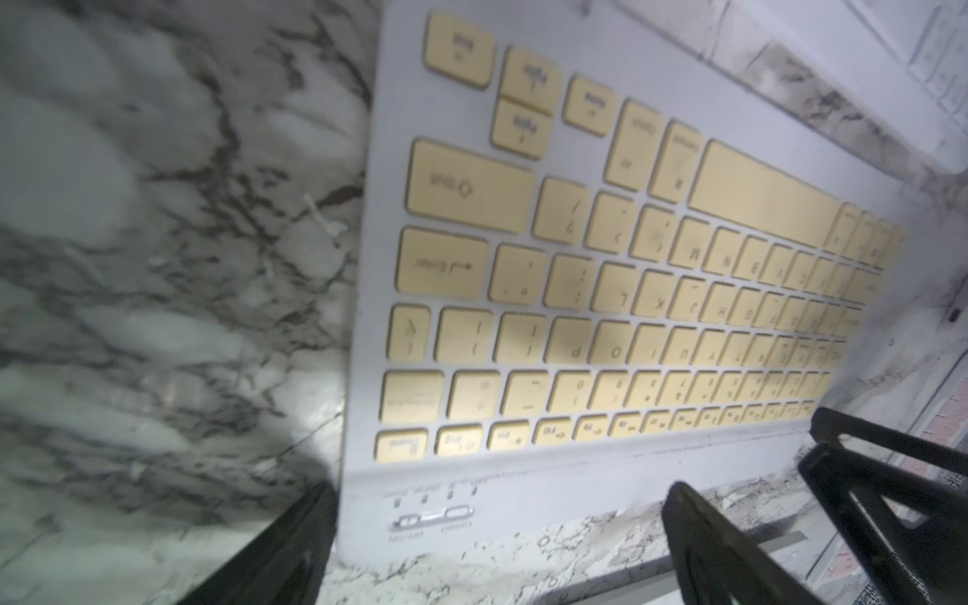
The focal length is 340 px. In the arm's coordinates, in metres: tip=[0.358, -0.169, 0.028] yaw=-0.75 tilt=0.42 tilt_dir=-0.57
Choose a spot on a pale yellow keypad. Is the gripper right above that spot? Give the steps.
Pale yellow keypad: pixel (680, 149)
Where the gripper would land: (475, 458)
Gap right in the image ≈ 0.064 m
Gap up in the image ≈ 0.085 m
Image right, in the arm's axes = (cos(yaw), sin(yaw)) = (cos(-0.75), sin(-0.75)) = (0.732, -0.682)
Image up, in the arm's axes = (-sin(yaw), cos(yaw)) = (0.682, 0.732)
Move = gap right × image right + gap up × image up = 0.064 × (0.732, -0.682) + 0.085 × (0.682, 0.732) = (0.105, 0.019) m
Target = tip + move = (0.358, -0.169) + (0.105, 0.019) = (0.463, -0.150) m
Length of the move = √(0.105² + 0.019²) = 0.107 m
Lined up (within 0.02 m)? 0.107 ≥ 0.02, so no
